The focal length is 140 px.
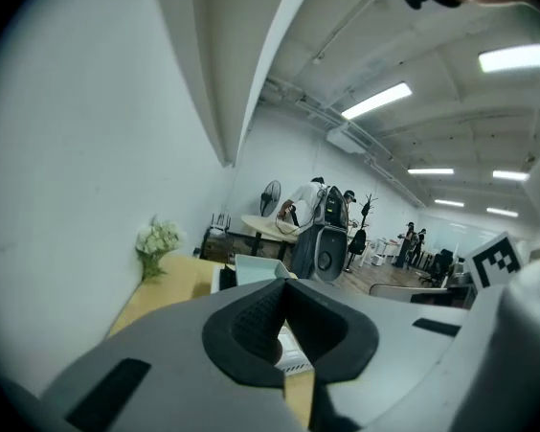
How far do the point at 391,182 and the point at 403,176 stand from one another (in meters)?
0.468

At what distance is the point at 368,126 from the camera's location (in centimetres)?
270.2

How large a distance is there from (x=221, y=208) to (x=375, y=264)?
4322 mm

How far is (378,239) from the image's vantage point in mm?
4143

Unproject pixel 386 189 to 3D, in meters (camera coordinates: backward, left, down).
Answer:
(-4.032, -3.965, -0.896)

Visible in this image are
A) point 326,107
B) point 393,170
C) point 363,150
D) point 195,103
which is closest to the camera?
point 195,103

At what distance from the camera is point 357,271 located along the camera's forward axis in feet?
9.138

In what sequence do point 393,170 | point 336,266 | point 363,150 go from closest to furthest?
point 336,266
point 363,150
point 393,170

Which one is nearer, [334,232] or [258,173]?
[334,232]

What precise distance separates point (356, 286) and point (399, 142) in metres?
3.798

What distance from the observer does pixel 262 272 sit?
44.2 cm

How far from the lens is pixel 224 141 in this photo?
120.4 cm

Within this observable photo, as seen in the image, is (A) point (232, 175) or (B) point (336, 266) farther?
(A) point (232, 175)

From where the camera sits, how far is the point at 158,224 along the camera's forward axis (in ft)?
1.164

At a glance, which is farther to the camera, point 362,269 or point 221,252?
point 362,269

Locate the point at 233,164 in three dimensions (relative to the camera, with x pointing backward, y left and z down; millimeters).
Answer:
(-2390, 645, -891)

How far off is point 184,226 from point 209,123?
578 mm

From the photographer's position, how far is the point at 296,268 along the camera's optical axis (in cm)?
122.8

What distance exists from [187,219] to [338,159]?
3.797m

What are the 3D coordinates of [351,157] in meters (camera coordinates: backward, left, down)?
(-3.513, -2.285, -1.640)

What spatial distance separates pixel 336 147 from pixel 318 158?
0.678m

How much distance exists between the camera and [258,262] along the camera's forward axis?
45.1cm

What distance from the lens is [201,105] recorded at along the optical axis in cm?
43.6
